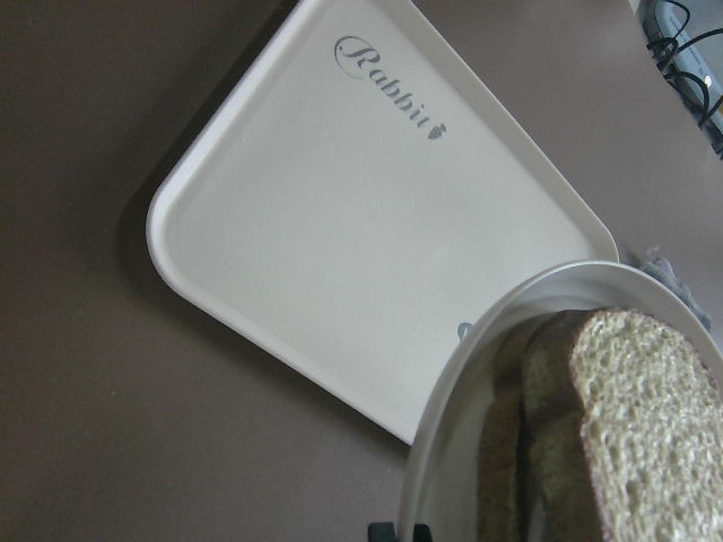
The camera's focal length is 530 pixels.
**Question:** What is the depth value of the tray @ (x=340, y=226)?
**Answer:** 0.293 meters

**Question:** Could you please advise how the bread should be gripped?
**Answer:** Gently, to avoid squashing it.

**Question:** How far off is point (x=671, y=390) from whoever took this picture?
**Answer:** 0.179 meters

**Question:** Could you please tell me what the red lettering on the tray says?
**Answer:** The lettering is grey, and it says "Rabbit".

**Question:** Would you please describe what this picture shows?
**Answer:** A white tray with grey lettering lies on a brown surface, with a pale bowl holding slices of bread at the lower right and some dark cables in the top right corner.

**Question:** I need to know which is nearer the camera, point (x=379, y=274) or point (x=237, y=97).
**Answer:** point (x=237, y=97)

